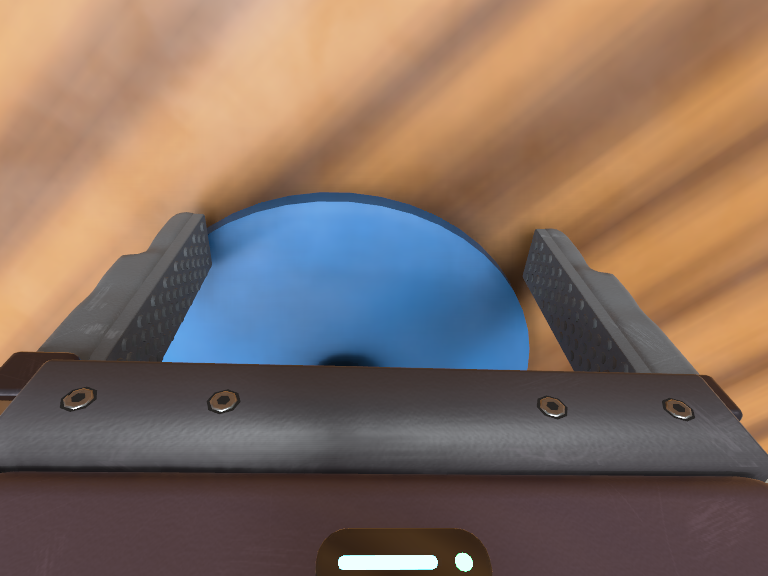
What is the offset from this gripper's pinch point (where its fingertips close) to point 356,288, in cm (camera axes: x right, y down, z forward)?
(-0.6, 1.5, 1.0)

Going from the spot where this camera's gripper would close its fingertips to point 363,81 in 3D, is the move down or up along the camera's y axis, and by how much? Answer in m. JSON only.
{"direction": "up", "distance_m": 0.049}

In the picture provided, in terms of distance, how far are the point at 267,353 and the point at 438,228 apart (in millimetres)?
84

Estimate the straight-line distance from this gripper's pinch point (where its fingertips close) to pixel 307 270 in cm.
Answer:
2.5

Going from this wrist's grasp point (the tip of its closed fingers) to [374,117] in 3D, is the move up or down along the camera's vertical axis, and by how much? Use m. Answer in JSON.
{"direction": "up", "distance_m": 0.040}

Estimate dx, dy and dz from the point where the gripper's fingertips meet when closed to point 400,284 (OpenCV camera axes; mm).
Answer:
(10, 13, 10)

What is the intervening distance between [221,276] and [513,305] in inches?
4.35

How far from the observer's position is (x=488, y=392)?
0.246 ft

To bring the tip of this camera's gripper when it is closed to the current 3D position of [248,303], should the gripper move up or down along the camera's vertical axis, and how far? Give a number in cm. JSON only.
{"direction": "down", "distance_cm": 2.0}

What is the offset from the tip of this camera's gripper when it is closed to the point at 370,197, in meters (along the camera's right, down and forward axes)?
(-0.001, -0.017, 0.000)

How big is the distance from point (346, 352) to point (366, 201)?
0.208 feet

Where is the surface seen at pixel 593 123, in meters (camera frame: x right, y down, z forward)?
(0.069, -0.054, 0.154)

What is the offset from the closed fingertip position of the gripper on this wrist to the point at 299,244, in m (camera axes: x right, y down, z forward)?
(-0.025, -0.001, -0.001)

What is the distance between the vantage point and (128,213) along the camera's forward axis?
0.538 feet

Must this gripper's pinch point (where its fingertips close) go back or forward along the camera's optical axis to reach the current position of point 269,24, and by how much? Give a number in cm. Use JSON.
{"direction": "back", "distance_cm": 2.9}

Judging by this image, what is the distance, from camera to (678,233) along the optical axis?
0.179 metres

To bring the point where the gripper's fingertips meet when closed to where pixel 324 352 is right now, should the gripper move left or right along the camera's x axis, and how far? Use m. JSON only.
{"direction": "left", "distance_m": 0.020}

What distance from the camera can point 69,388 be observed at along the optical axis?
0.070 m

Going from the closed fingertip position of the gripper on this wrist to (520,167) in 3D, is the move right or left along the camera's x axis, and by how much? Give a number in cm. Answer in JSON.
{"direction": "right", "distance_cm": 5.1}

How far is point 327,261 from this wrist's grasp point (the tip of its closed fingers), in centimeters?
1.7
